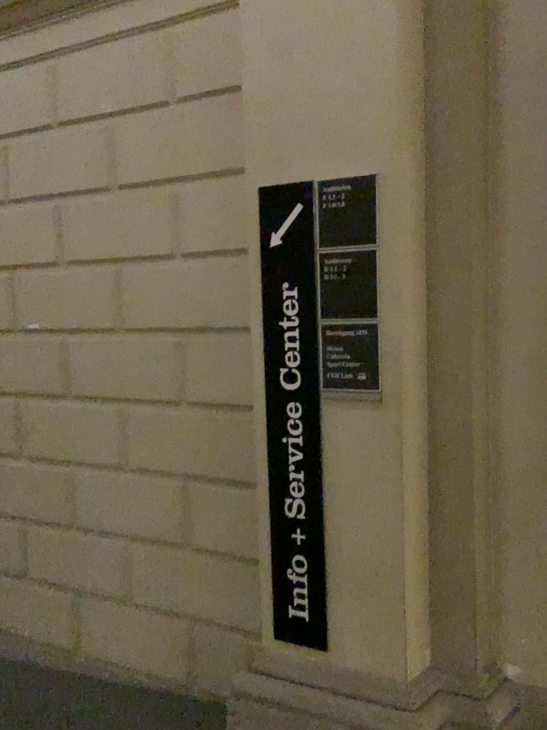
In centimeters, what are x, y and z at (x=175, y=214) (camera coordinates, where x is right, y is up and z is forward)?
(-36, 56, 310)

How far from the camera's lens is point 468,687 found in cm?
260

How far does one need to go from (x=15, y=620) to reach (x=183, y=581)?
1.13 metres

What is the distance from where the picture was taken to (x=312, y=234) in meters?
2.57

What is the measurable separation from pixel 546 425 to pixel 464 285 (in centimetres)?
50

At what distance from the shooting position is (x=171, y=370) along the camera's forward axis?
316 cm

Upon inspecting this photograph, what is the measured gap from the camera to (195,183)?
3032 mm

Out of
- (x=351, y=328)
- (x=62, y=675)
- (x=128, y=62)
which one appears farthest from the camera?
(x=62, y=675)

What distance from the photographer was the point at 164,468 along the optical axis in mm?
3225

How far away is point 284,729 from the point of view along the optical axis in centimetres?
265

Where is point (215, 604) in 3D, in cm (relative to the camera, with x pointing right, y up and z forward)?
(-22, -90, 312)

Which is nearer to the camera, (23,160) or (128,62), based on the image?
(128,62)

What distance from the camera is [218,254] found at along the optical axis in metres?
2.99

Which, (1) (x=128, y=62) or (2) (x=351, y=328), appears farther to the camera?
(1) (x=128, y=62)

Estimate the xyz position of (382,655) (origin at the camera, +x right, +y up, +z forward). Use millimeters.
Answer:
(337, -899, 2553)

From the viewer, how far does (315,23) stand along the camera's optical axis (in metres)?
2.51

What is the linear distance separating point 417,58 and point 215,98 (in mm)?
811

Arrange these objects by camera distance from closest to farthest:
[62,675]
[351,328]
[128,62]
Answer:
[351,328]
[128,62]
[62,675]

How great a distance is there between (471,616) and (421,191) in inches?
53.5

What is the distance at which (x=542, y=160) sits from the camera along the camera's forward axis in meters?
2.51

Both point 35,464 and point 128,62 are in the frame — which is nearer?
point 128,62

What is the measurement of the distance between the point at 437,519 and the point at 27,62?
2509 millimetres

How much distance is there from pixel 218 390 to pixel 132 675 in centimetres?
130
